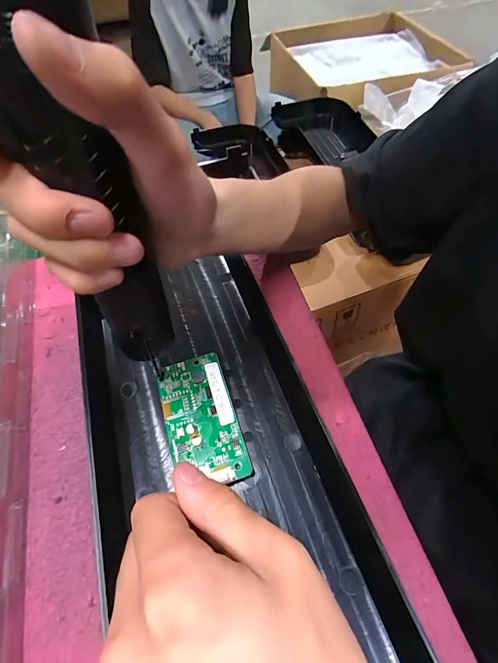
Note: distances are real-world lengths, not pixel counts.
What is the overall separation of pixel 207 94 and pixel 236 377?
1206 mm

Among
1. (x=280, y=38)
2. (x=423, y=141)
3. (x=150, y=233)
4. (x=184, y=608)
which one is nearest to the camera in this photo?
(x=184, y=608)

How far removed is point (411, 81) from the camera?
995mm

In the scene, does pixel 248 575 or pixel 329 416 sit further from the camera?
pixel 329 416

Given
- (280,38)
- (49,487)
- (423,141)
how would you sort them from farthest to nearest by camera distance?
(280,38), (423,141), (49,487)

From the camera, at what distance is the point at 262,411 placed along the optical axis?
0.799 feet

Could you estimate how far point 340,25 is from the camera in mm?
1288

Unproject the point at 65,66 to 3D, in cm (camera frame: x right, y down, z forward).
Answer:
(-4.8, -7.0, 9.1)

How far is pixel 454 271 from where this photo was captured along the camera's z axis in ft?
1.011

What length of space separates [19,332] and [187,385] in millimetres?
161

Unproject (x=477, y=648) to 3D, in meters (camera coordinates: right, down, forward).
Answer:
(0.224, 0.311, 0.321)

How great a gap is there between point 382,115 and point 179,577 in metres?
1.146

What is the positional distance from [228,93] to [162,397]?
1.249m

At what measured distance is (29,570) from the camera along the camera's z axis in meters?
0.202

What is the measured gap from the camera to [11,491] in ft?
0.728

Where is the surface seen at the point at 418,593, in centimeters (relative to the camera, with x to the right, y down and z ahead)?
(9.5, 14.6, 18.4)

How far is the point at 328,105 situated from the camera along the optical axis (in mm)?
840

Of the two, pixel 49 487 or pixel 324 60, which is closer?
pixel 49 487

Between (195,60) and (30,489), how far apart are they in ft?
4.015

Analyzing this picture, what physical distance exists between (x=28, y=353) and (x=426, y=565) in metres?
0.325

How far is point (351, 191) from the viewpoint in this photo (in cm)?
30.0

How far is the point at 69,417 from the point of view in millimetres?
255

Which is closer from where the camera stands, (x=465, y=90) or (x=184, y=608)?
(x=184, y=608)
